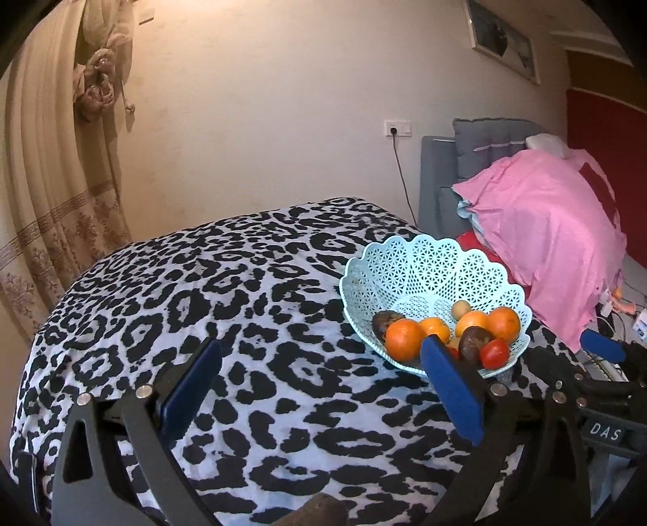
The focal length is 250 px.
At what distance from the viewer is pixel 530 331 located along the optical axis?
228 mm

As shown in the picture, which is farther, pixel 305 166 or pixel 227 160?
pixel 305 166

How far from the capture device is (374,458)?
0.149 metres

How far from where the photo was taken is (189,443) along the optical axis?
0.508 ft

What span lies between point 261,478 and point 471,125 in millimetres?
1574

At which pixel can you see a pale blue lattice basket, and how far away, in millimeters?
[425,266], 321 millimeters

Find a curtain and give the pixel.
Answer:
(53, 170)

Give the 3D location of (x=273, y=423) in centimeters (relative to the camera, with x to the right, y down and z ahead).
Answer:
(-4.0, 13.3, 18.0)

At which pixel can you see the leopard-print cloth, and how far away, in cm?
[227,283], 33.9 cm

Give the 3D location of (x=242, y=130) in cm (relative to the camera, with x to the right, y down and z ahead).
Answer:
(-36.9, -64.3, 101.1)

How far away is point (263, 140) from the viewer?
106.3 cm

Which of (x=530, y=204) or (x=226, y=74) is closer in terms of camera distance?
(x=530, y=204)

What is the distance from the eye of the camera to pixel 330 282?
13.37 inches

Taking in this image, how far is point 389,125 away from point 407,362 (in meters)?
1.339

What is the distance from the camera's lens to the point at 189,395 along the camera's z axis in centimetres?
7.3

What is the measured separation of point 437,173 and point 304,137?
0.774m

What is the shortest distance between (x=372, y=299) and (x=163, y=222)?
1224 millimetres

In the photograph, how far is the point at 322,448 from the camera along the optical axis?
6.31 inches

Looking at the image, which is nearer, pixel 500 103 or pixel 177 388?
pixel 177 388

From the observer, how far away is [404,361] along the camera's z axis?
19.6 centimetres
